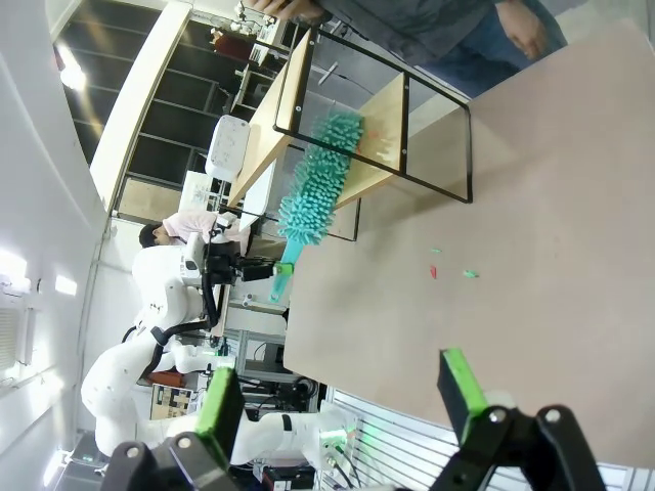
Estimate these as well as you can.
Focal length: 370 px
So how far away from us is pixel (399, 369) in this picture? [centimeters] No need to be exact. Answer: 68
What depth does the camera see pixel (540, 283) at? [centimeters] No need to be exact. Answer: 44
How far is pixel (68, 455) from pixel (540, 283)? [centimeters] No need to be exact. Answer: 561
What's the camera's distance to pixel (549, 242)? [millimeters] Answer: 442
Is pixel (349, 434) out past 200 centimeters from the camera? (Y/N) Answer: N
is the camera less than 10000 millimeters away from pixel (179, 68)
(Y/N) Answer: Y
